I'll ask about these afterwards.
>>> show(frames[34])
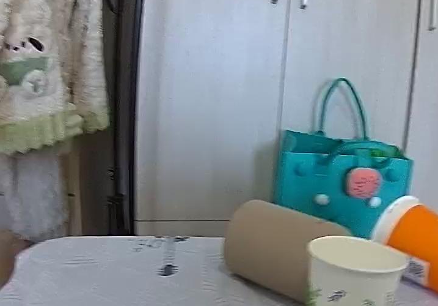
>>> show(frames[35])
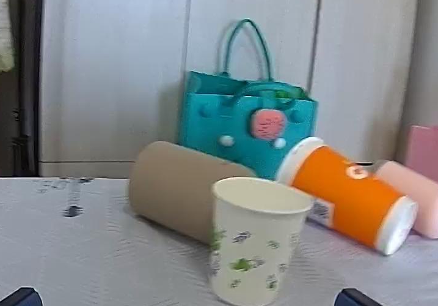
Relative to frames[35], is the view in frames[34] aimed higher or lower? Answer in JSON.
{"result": "higher"}

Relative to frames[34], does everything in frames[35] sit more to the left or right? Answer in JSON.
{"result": "left"}

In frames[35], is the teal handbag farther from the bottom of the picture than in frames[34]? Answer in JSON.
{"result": "yes"}

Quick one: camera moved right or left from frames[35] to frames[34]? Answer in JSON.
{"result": "left"}

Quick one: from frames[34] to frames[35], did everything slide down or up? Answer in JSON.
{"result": "up"}

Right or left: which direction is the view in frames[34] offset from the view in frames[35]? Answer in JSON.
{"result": "left"}

